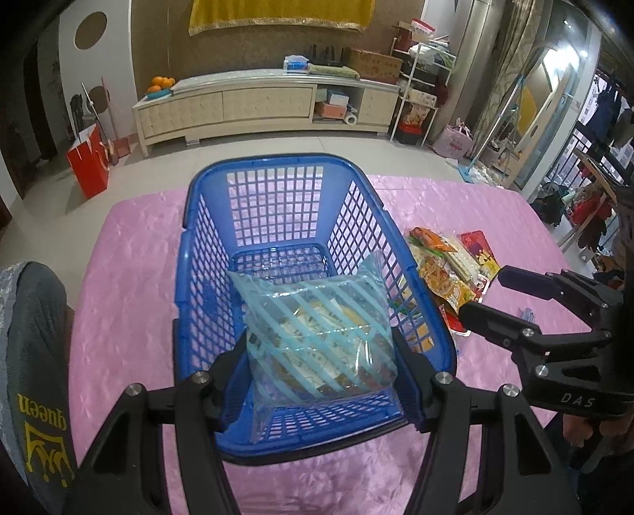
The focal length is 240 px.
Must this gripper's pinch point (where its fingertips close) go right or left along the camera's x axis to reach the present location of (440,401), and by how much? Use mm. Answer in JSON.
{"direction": "right", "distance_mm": 38}

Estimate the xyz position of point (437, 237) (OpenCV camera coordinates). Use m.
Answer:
(0.164, -0.040, 0.314)

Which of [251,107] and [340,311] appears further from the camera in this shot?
[251,107]

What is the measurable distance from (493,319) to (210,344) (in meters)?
0.192

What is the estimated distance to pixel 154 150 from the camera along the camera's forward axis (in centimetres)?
117.5

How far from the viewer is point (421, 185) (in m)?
0.471

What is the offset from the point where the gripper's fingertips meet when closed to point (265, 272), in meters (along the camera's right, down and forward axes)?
(-0.070, -0.026, 0.170)

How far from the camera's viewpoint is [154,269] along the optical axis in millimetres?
273

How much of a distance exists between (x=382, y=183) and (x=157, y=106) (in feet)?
4.473

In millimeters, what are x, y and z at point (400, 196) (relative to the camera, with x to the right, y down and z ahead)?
(153, -134, 436)

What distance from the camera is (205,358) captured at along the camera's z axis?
14.7 cm

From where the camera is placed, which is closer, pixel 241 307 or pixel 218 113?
pixel 241 307

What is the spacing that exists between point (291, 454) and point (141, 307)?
10.24 inches

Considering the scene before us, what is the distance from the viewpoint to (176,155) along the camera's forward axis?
3.770ft

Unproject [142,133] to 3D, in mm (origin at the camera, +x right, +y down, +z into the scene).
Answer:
(-1078, -803, 1005)

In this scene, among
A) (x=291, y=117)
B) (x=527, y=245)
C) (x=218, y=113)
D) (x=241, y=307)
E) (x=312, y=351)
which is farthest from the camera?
(x=291, y=117)

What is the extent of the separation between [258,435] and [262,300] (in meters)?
0.078

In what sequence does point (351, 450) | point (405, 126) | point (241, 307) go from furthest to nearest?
point (405, 126)
point (241, 307)
point (351, 450)

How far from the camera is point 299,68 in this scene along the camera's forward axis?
1063 mm

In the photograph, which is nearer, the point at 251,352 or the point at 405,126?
the point at 251,352

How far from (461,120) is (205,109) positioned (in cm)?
179.0

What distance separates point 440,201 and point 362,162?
37.44 inches

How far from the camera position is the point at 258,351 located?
0.085 m

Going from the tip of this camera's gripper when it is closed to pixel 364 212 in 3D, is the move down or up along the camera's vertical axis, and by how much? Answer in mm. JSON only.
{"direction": "up", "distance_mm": 87}

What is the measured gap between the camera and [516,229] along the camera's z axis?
1.511 feet

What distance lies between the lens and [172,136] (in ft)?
3.650

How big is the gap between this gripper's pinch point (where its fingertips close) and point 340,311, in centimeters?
3.8
